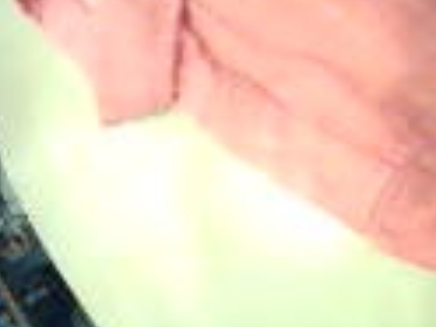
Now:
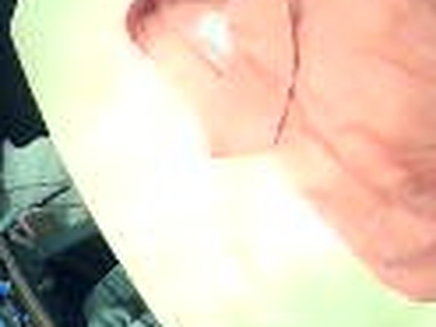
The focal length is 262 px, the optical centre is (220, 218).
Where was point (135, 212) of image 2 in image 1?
[65, 241]
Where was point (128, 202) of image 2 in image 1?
[58, 230]
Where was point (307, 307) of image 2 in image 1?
out of view
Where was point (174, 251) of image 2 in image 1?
[102, 284]
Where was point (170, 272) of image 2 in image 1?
[105, 304]
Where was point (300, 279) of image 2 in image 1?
out of view
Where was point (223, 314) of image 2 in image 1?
out of view
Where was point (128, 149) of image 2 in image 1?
[46, 177]
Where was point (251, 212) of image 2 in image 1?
[153, 254]
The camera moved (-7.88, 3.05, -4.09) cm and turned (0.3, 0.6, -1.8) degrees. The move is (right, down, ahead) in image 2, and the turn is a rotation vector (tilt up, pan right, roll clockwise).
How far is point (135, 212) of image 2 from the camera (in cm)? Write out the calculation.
In image 1: (65, 241)
Lens distortion: too large to triangulate
Depth ~ 32.1 cm
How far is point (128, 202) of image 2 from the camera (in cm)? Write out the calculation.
In image 1: (58, 230)
Lens distortion: too large to triangulate
Depth ~ 32.0 cm
